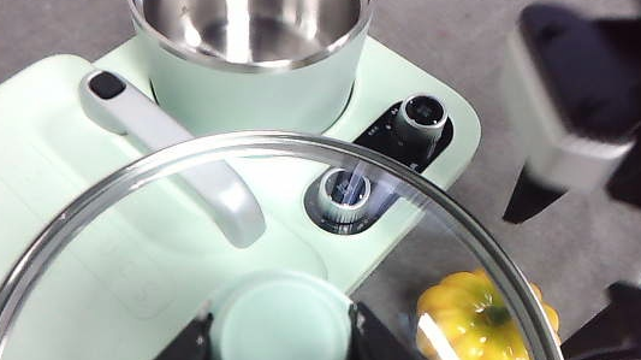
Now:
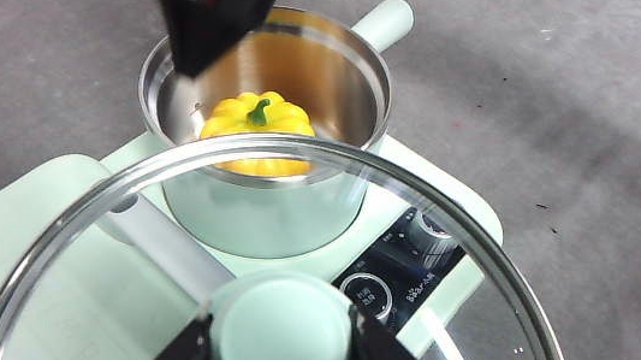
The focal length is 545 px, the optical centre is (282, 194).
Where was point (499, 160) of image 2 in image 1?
[484, 68]
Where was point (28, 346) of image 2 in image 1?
[29, 226]
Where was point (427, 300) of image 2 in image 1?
hidden
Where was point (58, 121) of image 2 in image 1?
[48, 32]
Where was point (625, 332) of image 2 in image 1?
[596, 225]
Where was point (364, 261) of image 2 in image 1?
hidden
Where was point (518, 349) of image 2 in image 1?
hidden
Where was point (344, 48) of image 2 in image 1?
out of view
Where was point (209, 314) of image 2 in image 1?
on the gripper
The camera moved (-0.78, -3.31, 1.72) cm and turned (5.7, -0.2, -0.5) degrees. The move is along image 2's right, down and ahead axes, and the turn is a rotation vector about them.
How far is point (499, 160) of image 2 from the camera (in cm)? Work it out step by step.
Match in image 1: (484, 68)
Lens distortion: small
With the camera's turn undone = (484, 68) rotated by (-5.7, 0.2, 0.5) degrees = (483, 126)
Shift in y = 126 - 160 = -34 px
Pixels from centre = 126 - 194 = -68 px
Depth = (focal length × move down - pixels from centre × move ahead) / shift = (545 × (-3.31) - (-68) × 1.72) / (-34) = (-1803.95 - (-116.96)) / (-34) = -1686.99 / (-34) = 49.6 cm
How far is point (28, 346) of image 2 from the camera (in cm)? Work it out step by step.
Match in image 1: (29, 226)
Lens distortion: small
With the camera's turn undone = (29, 226) rotated by (-5.7, 0.2, 0.5) degrees = (28, 279)
Shift in y = 279 - 346 = -67 px
Pixels from centre = 279 - 194 = 85 px
Depth = (focal length × move down - pixels from centre × move ahead) / shift = (545 × (-3.31) - 85 × 1.72) / (-67) = (-1803.95 - 146.2) / (-67) = -1950.15 / (-67) = 29.1 cm
